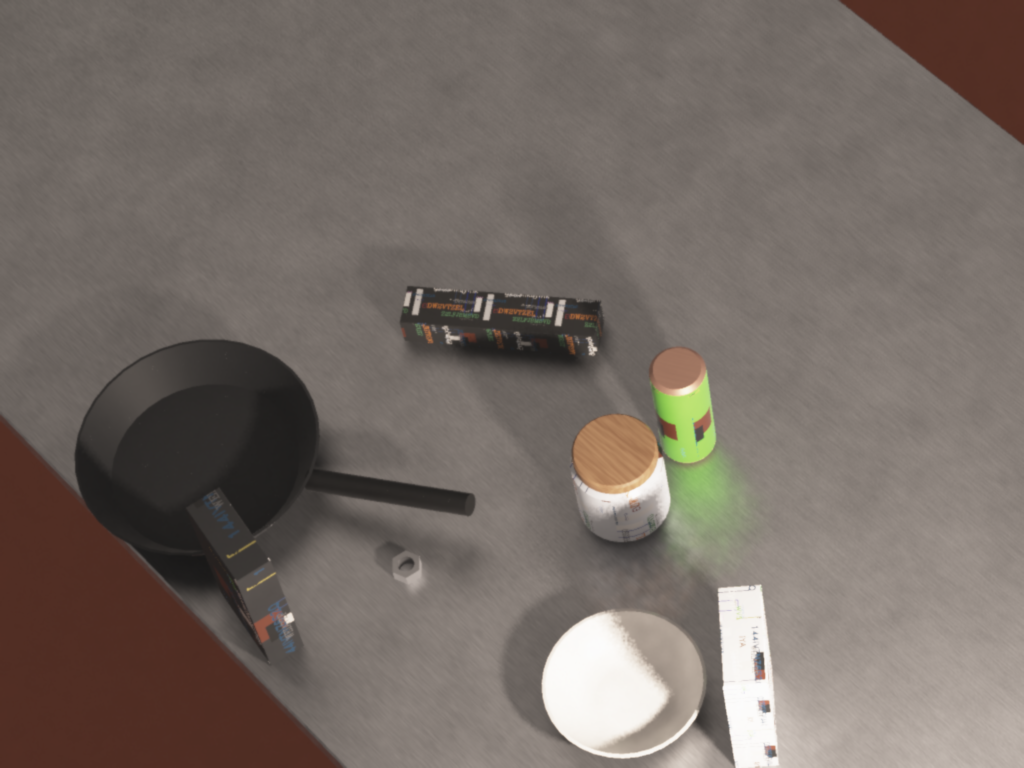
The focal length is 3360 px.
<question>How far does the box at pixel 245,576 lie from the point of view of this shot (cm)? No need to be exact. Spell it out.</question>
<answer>Three hundred centimetres.</answer>
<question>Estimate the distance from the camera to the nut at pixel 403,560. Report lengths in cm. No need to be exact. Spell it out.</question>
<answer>Three hundred eighteen centimetres.</answer>
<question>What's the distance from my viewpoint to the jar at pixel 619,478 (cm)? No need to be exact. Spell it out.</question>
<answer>Three hundred eight centimetres.</answer>
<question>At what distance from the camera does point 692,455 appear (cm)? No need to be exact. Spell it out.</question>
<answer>Three hundred nineteen centimetres.</answer>
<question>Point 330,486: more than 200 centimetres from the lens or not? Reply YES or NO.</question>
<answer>YES.</answer>
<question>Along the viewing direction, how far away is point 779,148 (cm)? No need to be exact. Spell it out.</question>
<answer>Three hundred thirty-eight centimetres.</answer>
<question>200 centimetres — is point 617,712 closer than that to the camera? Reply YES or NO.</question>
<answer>NO.</answer>
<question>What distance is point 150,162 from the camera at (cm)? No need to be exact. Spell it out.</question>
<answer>Three hundred forty-seven centimetres.</answer>
